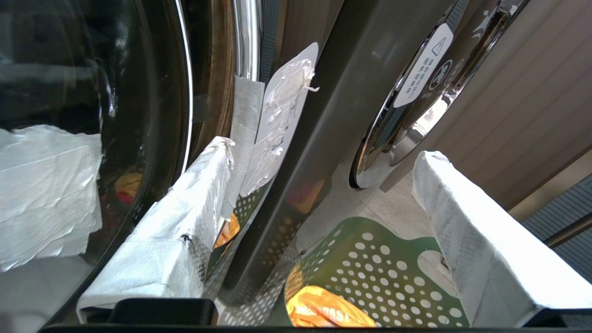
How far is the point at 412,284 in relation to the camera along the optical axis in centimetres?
53.1

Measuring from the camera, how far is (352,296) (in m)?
0.612

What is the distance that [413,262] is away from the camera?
517mm

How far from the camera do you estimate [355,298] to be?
60.9 centimetres

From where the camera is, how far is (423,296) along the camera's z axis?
0.525 metres

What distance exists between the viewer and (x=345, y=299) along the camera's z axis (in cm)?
62.5

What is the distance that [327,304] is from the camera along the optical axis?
0.608 m

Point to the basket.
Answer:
(384, 268)

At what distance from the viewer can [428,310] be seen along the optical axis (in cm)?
52.6

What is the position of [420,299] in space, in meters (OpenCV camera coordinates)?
(0.219, 0.227, 0.530)
